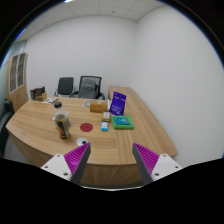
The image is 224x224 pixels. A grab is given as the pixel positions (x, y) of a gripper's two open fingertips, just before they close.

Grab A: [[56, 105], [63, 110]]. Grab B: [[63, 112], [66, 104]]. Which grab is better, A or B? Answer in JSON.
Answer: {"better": "A", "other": "slips"}

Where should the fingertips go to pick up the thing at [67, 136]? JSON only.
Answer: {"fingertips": [[51, 111], [65, 107]]}

